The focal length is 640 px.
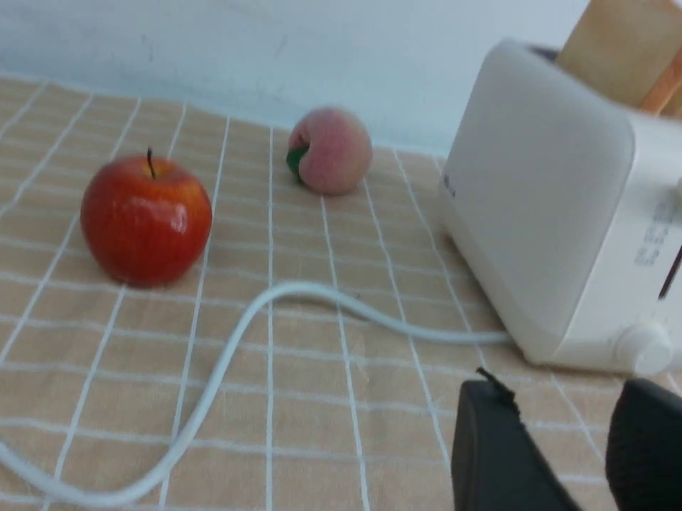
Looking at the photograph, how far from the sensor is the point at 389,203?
639 mm

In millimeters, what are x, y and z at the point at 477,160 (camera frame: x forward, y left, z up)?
(522, -109, 76)

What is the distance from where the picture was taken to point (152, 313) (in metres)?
0.381

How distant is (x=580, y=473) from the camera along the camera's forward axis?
1.208 ft

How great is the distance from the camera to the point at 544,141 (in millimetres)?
436

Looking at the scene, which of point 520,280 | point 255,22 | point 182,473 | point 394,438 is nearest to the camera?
point 182,473

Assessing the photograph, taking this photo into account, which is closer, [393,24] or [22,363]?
[22,363]

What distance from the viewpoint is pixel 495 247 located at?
475 millimetres

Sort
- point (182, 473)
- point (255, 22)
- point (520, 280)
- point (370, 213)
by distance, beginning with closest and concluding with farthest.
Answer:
point (182, 473) < point (520, 280) < point (370, 213) < point (255, 22)

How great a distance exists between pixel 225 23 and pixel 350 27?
13.8 cm

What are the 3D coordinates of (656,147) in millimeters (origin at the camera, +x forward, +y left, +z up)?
(361, -171, 59)

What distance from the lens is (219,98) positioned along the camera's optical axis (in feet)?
2.430

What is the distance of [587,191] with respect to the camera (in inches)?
15.24

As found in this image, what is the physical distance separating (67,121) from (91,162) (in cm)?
9.0

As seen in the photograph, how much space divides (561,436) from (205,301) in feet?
0.764

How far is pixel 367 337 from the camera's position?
1.405 feet

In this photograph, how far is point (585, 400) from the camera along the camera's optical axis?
1.403 feet

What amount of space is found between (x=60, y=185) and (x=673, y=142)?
0.409m

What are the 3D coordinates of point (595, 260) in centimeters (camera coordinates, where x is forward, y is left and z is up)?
(37.4, -14.5, -0.3)

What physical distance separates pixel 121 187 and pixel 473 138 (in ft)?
0.953

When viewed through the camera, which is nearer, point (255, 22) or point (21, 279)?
point (21, 279)

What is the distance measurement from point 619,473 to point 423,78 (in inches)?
27.04

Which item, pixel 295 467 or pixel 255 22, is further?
pixel 255 22
